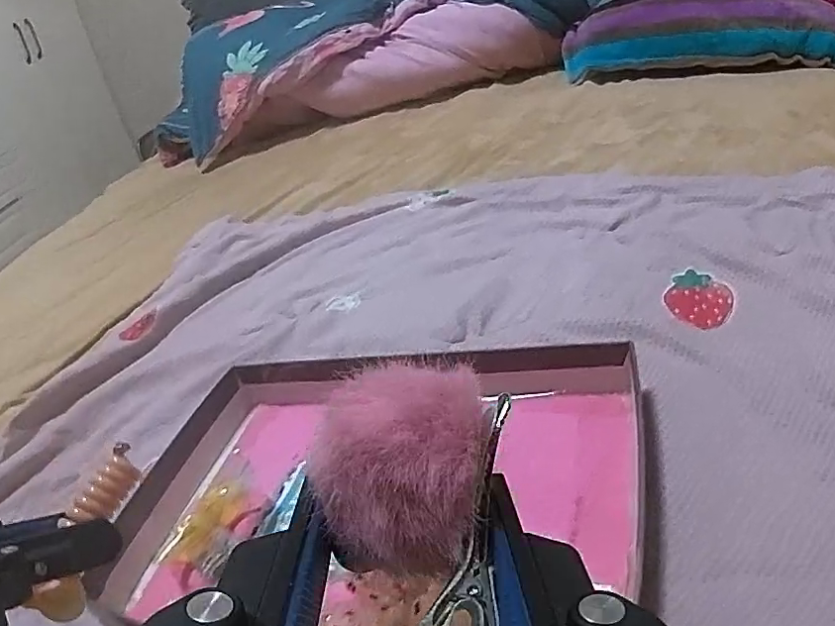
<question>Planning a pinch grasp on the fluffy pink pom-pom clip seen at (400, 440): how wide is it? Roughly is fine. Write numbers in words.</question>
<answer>Thirty millimetres.</answer>
